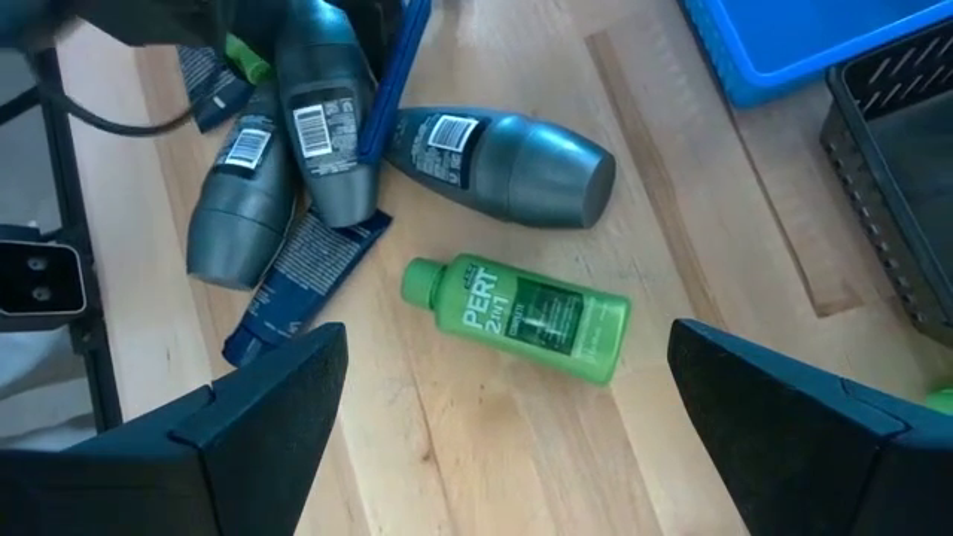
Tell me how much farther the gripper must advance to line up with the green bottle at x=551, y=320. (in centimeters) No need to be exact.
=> 8 centimeters
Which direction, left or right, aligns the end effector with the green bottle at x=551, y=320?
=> right
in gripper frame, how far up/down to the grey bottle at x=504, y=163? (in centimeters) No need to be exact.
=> up: 3 centimeters
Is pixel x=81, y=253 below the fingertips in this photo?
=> nope
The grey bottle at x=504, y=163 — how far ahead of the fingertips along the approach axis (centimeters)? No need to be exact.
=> 10 centimeters
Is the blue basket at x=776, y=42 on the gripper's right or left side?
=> right
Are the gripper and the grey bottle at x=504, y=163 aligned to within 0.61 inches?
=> nope
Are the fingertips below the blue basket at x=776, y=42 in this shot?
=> yep
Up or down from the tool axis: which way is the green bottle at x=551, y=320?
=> down
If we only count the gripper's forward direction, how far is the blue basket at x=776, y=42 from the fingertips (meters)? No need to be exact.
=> 0.13 meters
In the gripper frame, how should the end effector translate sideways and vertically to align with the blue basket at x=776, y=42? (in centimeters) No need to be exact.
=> right: 12 centimeters, up: 7 centimeters
